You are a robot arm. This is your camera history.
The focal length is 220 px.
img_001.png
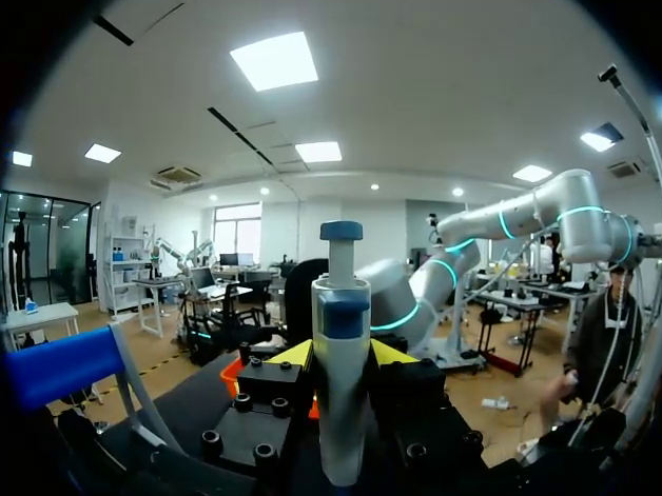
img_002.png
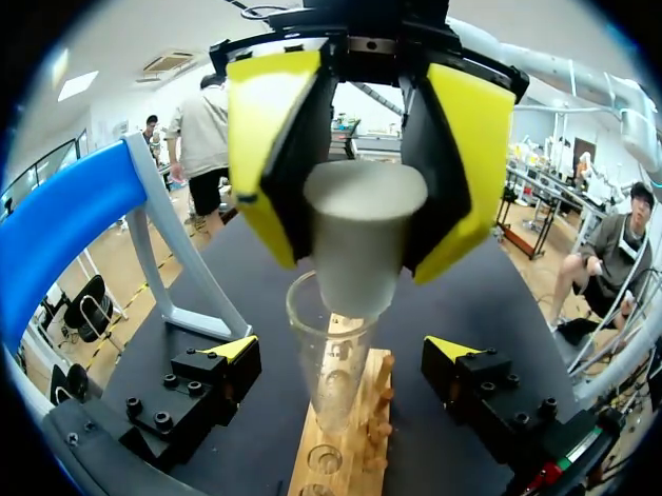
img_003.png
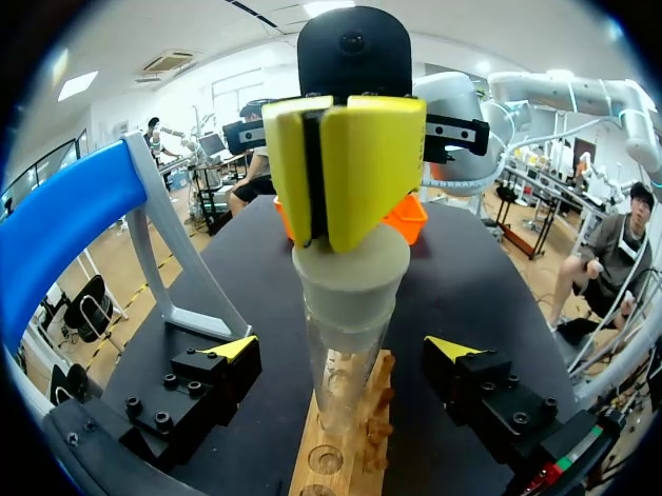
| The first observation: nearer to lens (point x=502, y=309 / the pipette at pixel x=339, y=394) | pipette at pixel x=339, y=394 |
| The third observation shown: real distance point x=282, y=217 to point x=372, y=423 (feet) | 1.6 |
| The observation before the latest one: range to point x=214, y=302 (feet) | 0.7 |
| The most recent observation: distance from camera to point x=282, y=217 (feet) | 1.8 |
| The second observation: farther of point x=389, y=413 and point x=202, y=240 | point x=202, y=240 |
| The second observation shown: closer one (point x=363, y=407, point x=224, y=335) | point x=363, y=407 |
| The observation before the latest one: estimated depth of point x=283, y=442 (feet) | 0.5 |
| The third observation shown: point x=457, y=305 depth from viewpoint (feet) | 1.0 |
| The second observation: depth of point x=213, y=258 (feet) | 1.4 |
